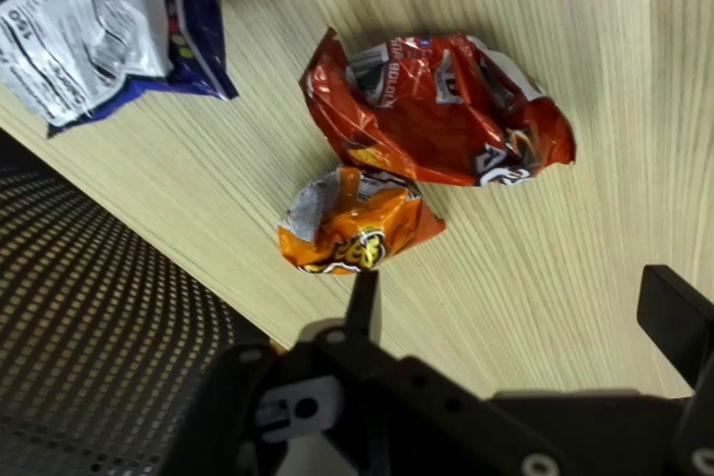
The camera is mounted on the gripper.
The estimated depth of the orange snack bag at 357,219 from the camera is 26.3 centimetres.
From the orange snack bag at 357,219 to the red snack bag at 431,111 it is 7.0 centimetres.
